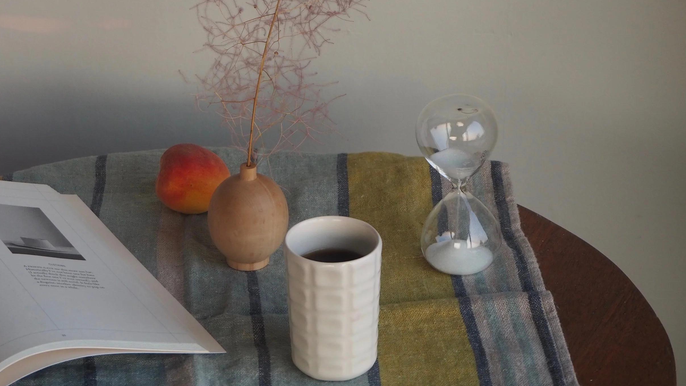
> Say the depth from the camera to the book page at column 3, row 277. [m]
The estimated depth of the book page at column 3, row 277 from the camera is 0.807 meters.
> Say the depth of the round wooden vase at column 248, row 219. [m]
The estimated depth of the round wooden vase at column 248, row 219 from the camera is 0.863 meters.
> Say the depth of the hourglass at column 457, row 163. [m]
The estimated depth of the hourglass at column 457, row 163 from the camera is 0.864 meters.
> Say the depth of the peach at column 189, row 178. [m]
The estimated depth of the peach at column 189, row 178 from the camera is 0.961 meters.
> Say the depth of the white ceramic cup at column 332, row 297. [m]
The estimated depth of the white ceramic cup at column 332, row 297 from the camera is 0.754 meters.
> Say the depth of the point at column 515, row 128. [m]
The estimated depth of the point at column 515, row 128 from the camera is 1.202 meters.
